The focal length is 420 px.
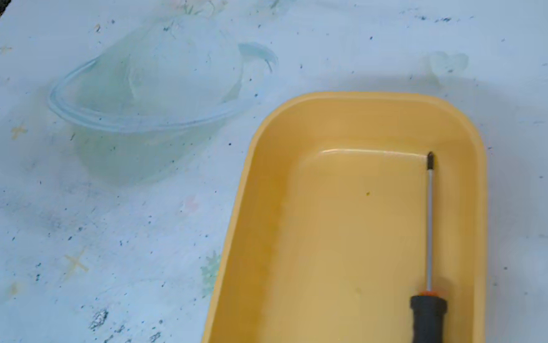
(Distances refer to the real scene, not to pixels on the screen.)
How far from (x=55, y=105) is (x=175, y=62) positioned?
0.15 meters

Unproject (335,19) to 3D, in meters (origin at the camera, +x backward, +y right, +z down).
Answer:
(-0.399, 0.061, -0.139)

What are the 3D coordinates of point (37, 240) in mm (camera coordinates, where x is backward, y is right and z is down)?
(-441, -222, 60)

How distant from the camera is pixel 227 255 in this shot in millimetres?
282

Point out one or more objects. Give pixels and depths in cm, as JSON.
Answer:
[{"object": "screwdriver", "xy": [428, 320], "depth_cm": 26.5}, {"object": "bin", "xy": [323, 275], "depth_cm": 32.2}]

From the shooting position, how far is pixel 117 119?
1.501 ft

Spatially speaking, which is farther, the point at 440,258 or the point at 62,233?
the point at 62,233

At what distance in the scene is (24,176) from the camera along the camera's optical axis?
1.571 ft

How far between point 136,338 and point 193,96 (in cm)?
20.9

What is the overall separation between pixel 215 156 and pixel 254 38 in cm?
12.2

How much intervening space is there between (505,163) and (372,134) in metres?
0.10

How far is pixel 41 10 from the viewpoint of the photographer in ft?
1.87

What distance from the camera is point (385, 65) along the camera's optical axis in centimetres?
36.2

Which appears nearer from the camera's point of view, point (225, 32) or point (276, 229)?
point (276, 229)

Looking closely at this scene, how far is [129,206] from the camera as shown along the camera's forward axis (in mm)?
415

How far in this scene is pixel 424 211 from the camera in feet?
1.01

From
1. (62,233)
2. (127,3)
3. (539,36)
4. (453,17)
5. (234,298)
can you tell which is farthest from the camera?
(127,3)

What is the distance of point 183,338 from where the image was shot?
35.2 cm
